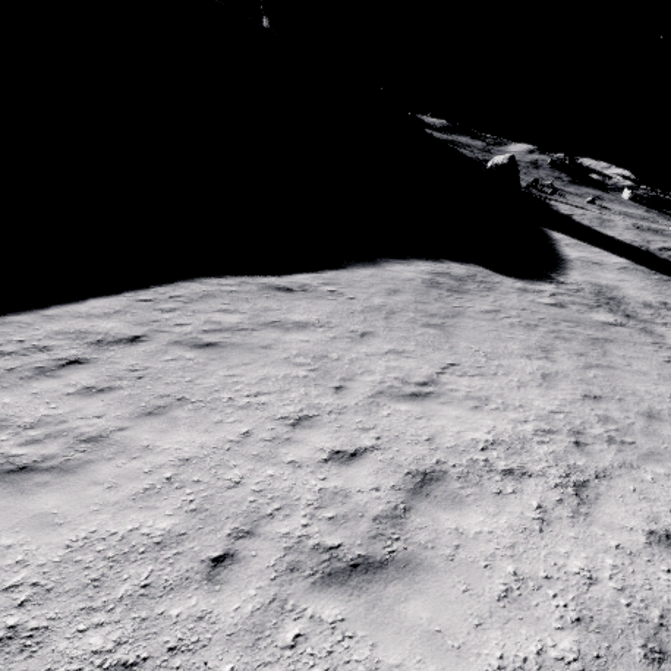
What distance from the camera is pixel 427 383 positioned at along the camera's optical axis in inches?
358

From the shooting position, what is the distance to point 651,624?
14.5ft

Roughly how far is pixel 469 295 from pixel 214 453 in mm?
11605

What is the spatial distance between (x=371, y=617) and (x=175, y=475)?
2.98 m

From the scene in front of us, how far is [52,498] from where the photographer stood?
216 inches

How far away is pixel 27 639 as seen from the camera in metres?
4.01

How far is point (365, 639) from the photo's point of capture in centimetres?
414

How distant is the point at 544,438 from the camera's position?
756 cm

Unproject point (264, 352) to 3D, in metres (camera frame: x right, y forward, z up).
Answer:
(-1.39, 9.54, -0.34)

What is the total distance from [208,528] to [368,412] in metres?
3.34

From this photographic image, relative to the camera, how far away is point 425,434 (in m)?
7.36

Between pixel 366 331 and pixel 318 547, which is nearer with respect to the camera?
pixel 318 547

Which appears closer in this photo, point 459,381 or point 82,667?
point 82,667

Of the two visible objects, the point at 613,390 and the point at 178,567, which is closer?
the point at 178,567

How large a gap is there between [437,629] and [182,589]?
7.83ft

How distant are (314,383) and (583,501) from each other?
15.4 feet

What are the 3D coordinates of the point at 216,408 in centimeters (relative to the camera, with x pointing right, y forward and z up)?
(-185, 757, -115)

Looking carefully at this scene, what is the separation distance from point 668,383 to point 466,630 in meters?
9.84

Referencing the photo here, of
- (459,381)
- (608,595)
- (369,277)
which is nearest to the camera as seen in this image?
(608,595)

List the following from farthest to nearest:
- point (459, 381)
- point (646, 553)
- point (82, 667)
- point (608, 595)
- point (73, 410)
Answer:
point (459, 381)
point (73, 410)
point (646, 553)
point (608, 595)
point (82, 667)

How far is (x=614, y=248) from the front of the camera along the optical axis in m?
32.9

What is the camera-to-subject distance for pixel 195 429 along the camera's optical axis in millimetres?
6963

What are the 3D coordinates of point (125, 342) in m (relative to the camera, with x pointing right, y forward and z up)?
(-3.97, 9.28, -0.13)
